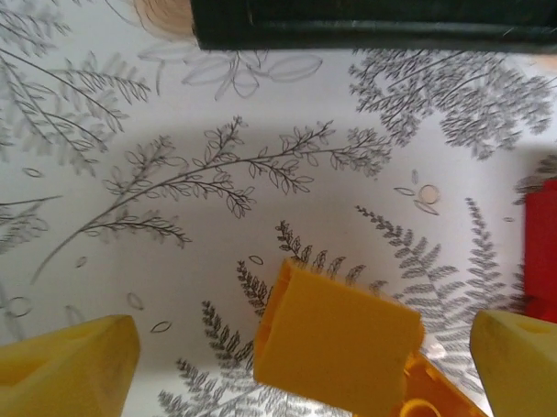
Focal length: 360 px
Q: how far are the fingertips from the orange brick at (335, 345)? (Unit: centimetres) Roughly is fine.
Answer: 1 cm
